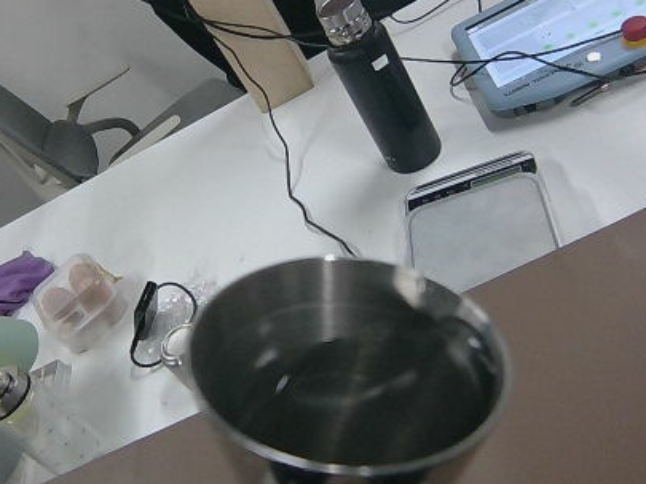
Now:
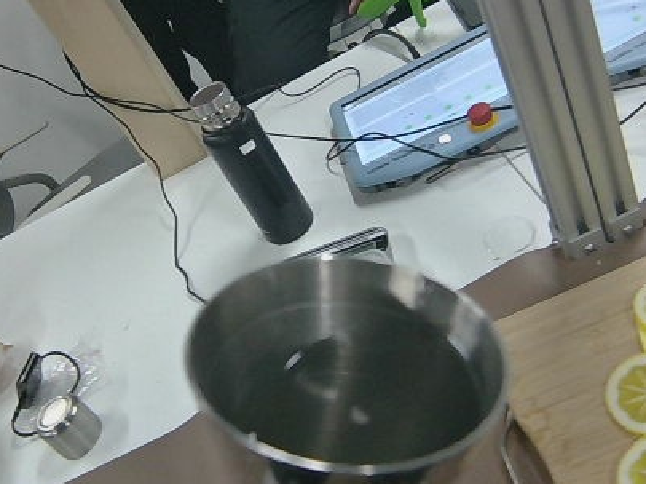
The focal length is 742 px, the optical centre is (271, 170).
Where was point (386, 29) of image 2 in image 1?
out of view
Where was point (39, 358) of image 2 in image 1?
[155, 287]
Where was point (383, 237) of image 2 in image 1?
[530, 161]
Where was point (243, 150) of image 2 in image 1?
[375, 66]
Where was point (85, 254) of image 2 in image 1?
[189, 188]
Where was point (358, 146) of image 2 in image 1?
[490, 68]
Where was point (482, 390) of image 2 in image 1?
on the gripper
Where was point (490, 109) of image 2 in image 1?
out of view
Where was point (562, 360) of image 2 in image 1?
out of view
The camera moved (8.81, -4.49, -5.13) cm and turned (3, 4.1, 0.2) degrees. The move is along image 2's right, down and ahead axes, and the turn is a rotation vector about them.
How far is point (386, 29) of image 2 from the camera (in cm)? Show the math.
Same point in image 1: out of view, so can't triangulate
Depth by eye ≈ 118.8 cm
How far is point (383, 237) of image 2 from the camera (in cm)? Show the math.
Same point in image 1: (530, 161)
Lens distortion: small
Without the rotation = (530, 161) rotated by (-3, -4.1, -0.2) degrees = (472, 199)
Parallax in x = 472 - 383 = 89 px
Pixels from centre = 472 - 271 = 201 px
Depth = (focal length · move right - pixels from centre · move ahead) / parallax = (742 · 8.81 - 201 · (-5.13)) / 89 = (6537.02 - (-1031.13)) / 89 = 7568.15 / 89 = 85.0 cm
